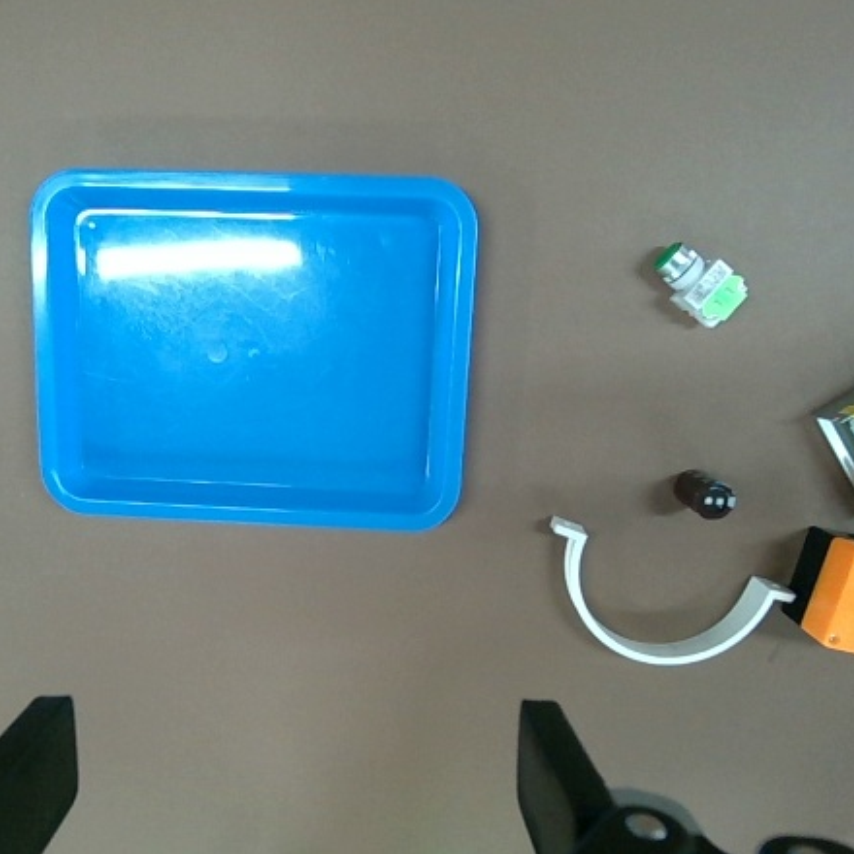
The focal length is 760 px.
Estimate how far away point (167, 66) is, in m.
0.557
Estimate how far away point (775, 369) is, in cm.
57.7
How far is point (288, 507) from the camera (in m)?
0.598
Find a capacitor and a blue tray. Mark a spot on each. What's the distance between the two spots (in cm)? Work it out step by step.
Capacitor: pixel (697, 490), depth ≈ 56.4 cm
Blue tray: pixel (253, 338), depth ≈ 59.4 cm
Gap in the image plane ≈ 35.8 cm
Depth gap = 59.4 - 56.4 = 3.0 cm
Straight-line distance = √(gap in the image plane² + depth gap²) = √(35.8² + 3.0²) = 35.9 cm
